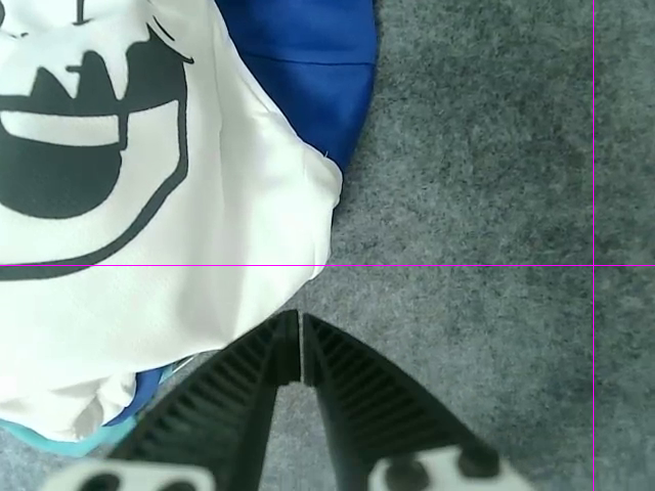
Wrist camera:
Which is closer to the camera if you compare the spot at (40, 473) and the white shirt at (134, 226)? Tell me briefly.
Closer: the white shirt at (134, 226)

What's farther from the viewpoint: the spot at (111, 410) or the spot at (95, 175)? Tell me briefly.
the spot at (111, 410)

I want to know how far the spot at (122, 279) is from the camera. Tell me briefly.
Maybe 14.3 cm.

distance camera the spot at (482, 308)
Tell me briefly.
Its depth is about 24.4 cm.

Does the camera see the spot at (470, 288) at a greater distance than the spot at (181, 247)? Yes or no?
Yes.

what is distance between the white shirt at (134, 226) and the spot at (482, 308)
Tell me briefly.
Around 17.8 cm, point to point.

